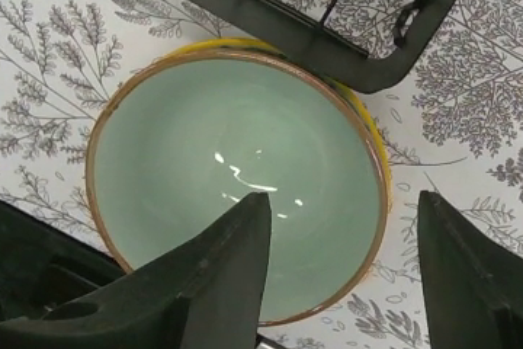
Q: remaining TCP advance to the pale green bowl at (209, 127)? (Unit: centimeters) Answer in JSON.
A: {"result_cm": 7.9}
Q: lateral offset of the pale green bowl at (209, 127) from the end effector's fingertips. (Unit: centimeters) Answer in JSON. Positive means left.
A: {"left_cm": 5.9}
